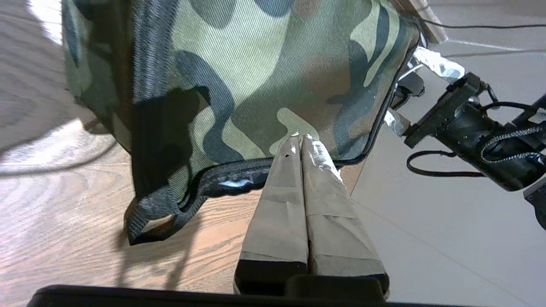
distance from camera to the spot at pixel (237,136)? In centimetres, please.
23.3 cm
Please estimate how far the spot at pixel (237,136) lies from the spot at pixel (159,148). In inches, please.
2.7 in
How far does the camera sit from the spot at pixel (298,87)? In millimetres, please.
236 mm
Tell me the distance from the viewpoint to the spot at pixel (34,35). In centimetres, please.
25.0 cm
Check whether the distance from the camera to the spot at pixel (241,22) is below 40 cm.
Yep
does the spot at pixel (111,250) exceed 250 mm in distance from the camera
Yep
